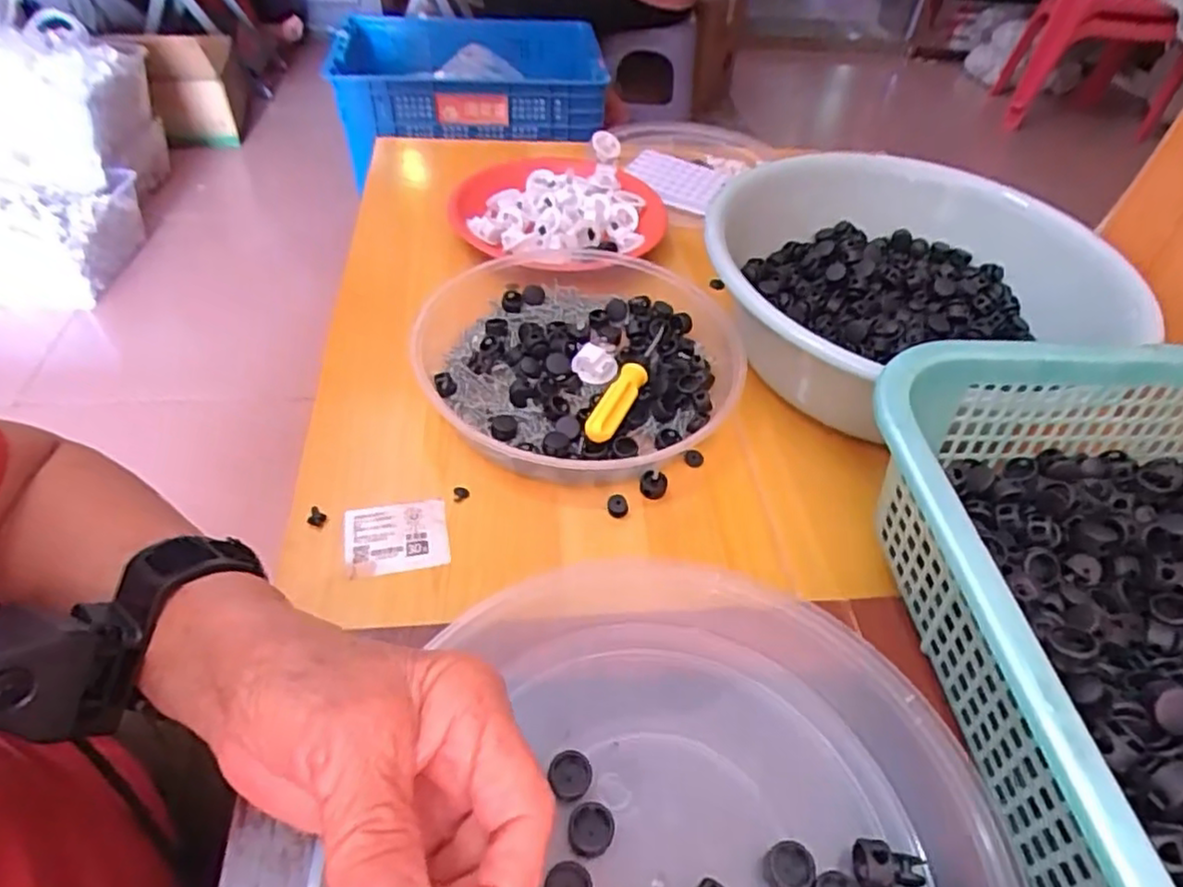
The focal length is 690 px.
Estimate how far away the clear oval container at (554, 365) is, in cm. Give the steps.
Endpoints: (412, 365), (746, 365)
Physical size ≈ 24.1 cm
Size in pixels = 746 - 412 = 334 px
Distance = focal length × physical size / size in pixels = 690 × 24.1 / 334 = 49.8 cm
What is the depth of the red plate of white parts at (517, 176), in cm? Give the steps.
Endpoints: (448, 209), (665, 207)
Physical size ≈ 20.1 cm
Size in pixels = √((665 - 448)² + (209 - 207)²) = 217 px
Distance = focal length × physical size / size in pixels = 690 × 20.1 / 217 = 63.9 cm
